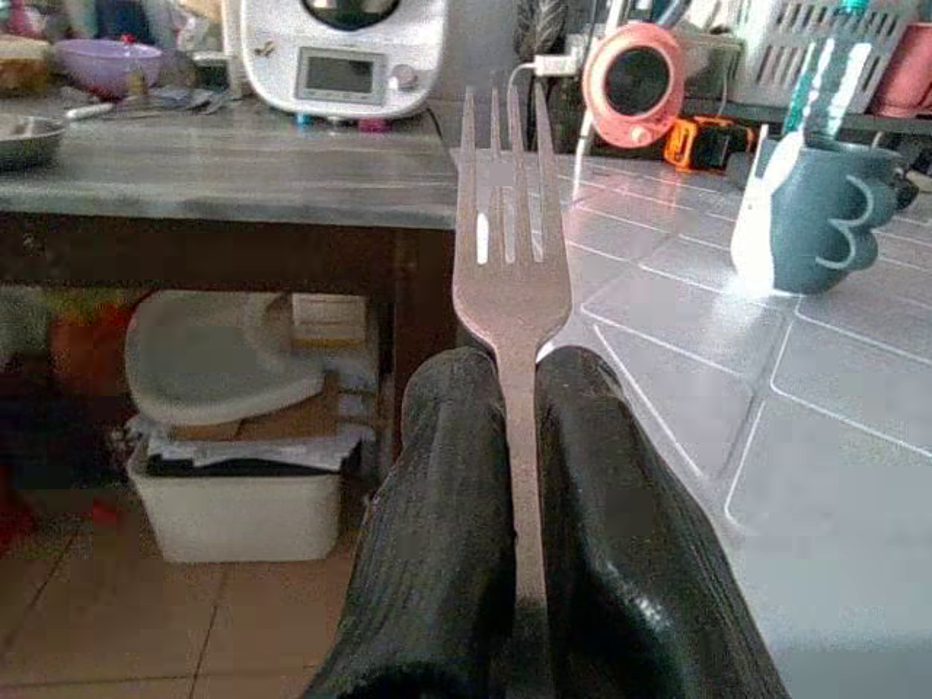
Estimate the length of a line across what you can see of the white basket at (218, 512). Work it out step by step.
Physical size ≈ 30.8 cm
Endpoints: (143, 501), (336, 530)
Apparent size = √((336 − 143)² + (530 − 501)²) = 195 px
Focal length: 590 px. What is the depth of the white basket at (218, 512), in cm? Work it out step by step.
Depth = focal length × physical size ÷ apparent size = 590 × 30.8 ÷ 195 = 93.2 cm
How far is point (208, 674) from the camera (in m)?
0.853
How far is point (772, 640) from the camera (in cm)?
15.1
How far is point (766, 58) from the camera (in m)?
0.808
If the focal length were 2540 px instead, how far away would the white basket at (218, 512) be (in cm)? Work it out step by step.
Depth = focal length × physical size ÷ apparent size = 2540 × 30.8 ÷ 195 = 401.2 cm
